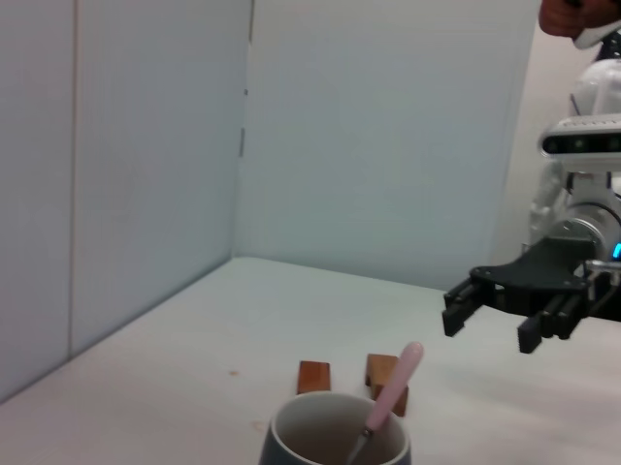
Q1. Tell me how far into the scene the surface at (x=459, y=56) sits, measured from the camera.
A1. The surface at (x=459, y=56) is at a depth of 0.838 meters.

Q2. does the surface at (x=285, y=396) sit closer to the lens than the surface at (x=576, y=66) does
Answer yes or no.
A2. Yes

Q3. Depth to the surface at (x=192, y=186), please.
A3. From the viewpoint of this photo, the surface at (x=192, y=186) is 0.777 meters away.

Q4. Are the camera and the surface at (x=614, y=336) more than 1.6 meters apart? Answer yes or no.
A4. No

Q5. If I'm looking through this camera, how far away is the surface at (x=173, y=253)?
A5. By my estimate, the surface at (x=173, y=253) is 0.753 meters from the camera.

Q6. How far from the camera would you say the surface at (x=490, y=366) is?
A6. In camera coordinates, the surface at (x=490, y=366) has a depth of 0.644 meters.

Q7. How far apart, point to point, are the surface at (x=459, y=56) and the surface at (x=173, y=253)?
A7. Taking depth into account, the surface at (x=459, y=56) and the surface at (x=173, y=253) are 0.481 meters apart.

